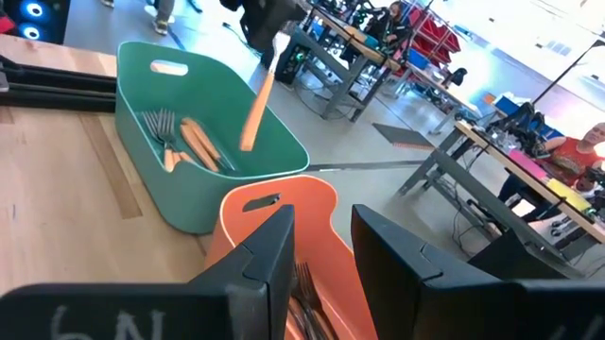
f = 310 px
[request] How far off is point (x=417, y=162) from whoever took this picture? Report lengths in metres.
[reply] Estimated at 3.808 m.
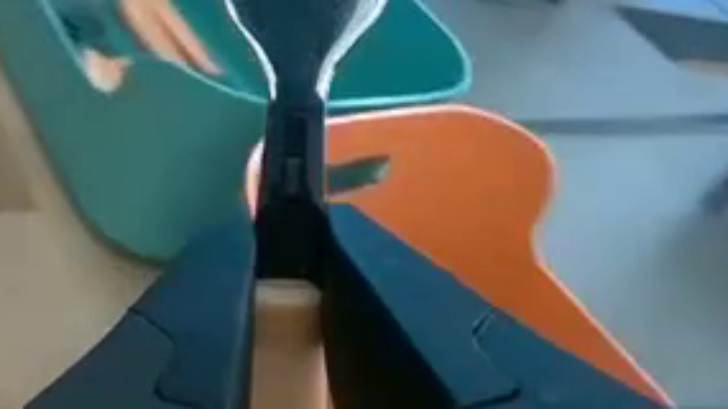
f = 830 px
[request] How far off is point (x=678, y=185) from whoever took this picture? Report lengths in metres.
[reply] Estimated at 2.878 m.
